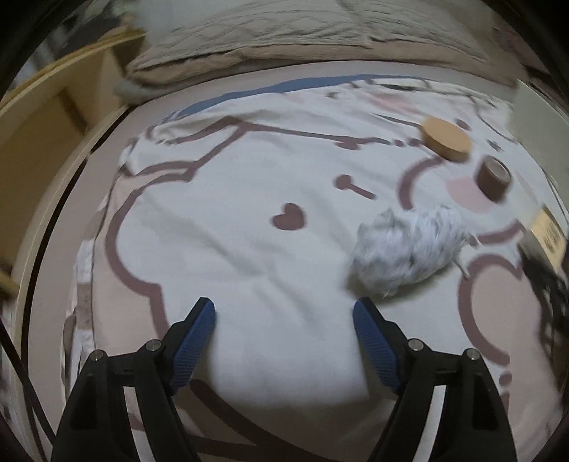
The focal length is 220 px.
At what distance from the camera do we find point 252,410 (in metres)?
0.090

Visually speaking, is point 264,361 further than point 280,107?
No

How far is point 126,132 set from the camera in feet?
1.182

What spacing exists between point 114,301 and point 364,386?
6.62 inches

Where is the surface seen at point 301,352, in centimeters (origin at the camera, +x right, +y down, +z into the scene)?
(1.0, 5.9, 10.8)

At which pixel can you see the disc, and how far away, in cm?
(446, 139), 16.6 cm

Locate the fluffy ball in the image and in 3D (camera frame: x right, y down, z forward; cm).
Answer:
(409,249), at (6.4, 0.3, 9.8)

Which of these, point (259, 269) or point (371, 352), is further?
point (259, 269)

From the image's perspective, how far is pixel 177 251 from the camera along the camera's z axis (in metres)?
0.145

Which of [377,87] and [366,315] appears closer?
[366,315]

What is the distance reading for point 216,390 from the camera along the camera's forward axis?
0.096m

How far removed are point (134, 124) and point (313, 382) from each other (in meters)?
0.586

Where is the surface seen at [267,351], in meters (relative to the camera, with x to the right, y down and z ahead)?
(-0.008, 0.059, 0.109)

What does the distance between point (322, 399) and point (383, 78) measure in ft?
1.260

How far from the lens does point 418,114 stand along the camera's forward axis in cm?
20.7

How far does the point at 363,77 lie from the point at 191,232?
0.388 meters

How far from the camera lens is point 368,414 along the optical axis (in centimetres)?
8.4

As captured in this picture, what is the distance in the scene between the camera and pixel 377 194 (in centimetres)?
15.9

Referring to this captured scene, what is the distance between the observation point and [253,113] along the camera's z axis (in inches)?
8.55
